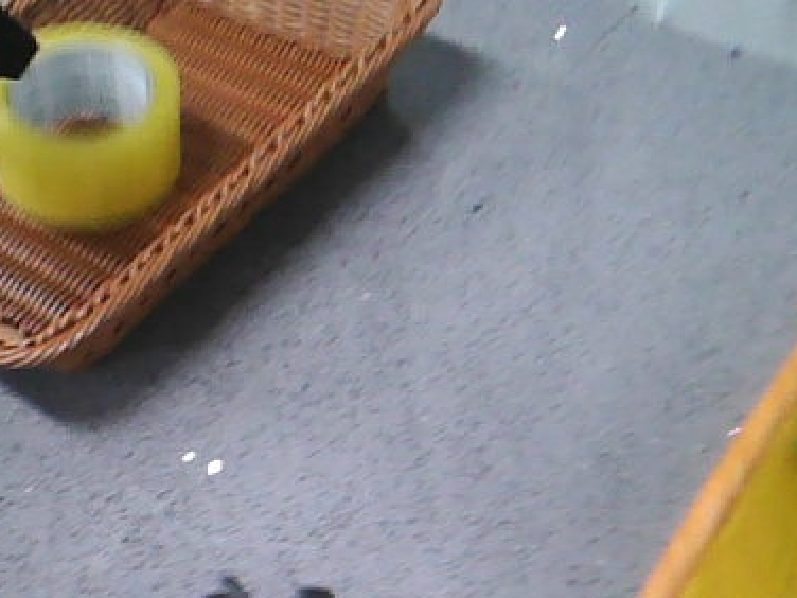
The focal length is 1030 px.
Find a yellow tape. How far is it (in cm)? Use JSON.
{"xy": [96, 174], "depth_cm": 56.0}
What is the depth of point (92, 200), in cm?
57.1
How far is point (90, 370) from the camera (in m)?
0.548
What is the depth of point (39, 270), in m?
0.584
